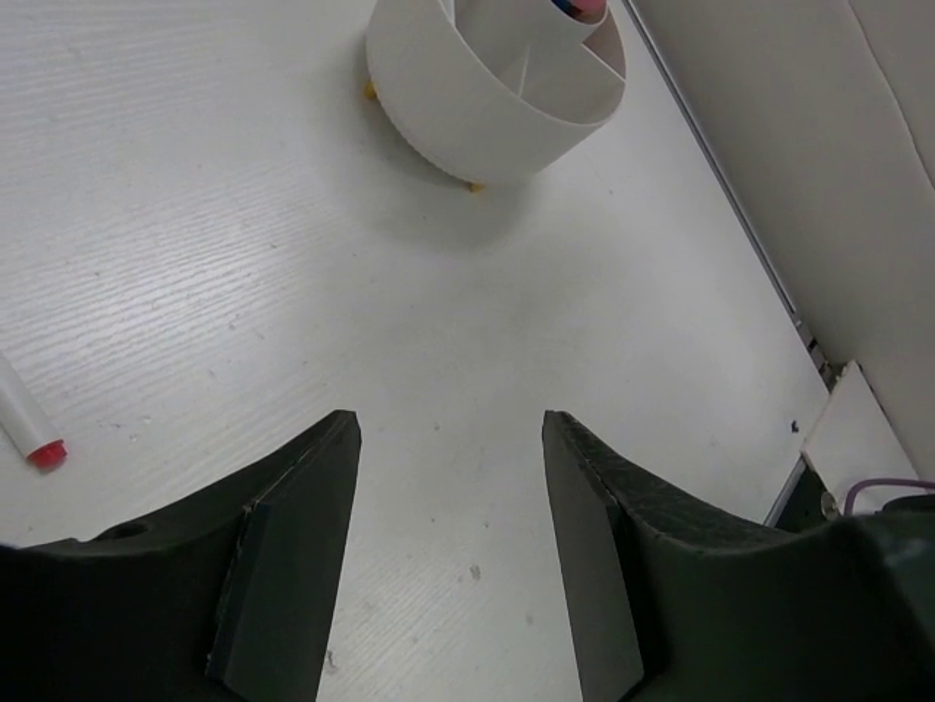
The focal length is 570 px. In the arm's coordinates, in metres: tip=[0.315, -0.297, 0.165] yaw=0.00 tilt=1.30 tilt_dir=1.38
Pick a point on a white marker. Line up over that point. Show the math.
White marker: at (24, 420)
Where the gripper would land: (282, 487)
Gap right in the image ≈ -0.104 m
Gap up in the image ≈ 0.018 m
Image right, in the arm's axes = (cos(yaw), sin(yaw)) = (cos(0.00), sin(0.00)) = (1.000, 0.000)
Image up, in the arm's axes = (-sin(yaw), cos(yaw)) = (0.000, 1.000)
Move = gap right × image right + gap up × image up = -0.104 × (1.000, 0.000) + 0.018 × (0.000, 1.000) = (-0.104, 0.018) m
Goal = tip + move = (0.315, -0.297) + (-0.104, 0.018) = (0.211, -0.279) m
Length of the move = √((-0.104)² + 0.018²) = 0.106 m
Lined up to begin with (within 0.02 m)? 0.106 ≥ 0.02, so no
